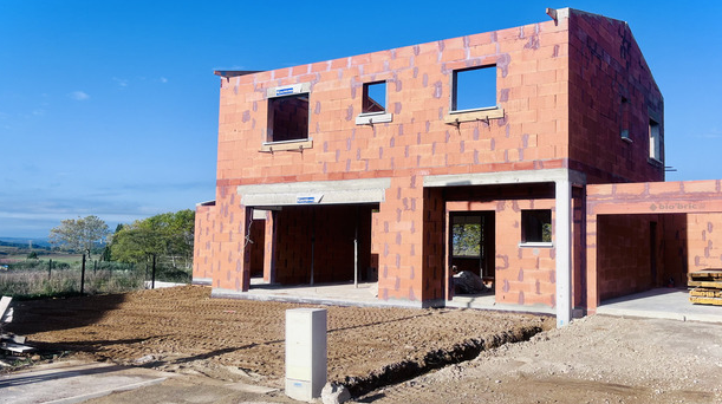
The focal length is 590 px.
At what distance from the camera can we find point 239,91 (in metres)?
20.2

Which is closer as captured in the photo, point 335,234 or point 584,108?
point 584,108

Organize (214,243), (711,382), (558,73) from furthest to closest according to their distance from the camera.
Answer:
1. (214,243)
2. (558,73)
3. (711,382)

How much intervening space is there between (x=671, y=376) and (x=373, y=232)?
19369mm

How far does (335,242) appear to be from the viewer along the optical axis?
2505 cm

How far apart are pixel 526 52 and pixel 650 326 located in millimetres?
7200

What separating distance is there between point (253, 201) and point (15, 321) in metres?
7.64

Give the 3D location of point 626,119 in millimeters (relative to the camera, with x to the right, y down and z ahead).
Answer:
(8239, -2545, 18032)

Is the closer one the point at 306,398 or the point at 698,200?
the point at 306,398

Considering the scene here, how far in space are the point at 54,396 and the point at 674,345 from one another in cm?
1004

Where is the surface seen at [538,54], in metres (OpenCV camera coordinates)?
(4.45, -3.69, 14.67)

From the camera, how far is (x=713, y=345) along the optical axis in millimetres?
10547

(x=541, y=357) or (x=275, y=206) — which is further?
(x=275, y=206)

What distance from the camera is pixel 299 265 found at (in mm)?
23408

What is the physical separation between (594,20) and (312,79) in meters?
8.40

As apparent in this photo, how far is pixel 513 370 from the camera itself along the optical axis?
29.5ft

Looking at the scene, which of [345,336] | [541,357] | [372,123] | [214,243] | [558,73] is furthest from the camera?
[214,243]

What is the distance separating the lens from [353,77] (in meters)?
17.6

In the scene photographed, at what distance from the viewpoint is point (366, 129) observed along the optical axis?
56.6 ft

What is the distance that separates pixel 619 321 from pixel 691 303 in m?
4.13

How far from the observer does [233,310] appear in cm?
1675

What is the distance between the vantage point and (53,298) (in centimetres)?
2104

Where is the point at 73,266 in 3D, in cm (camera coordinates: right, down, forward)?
(-1338, 300, 2750)
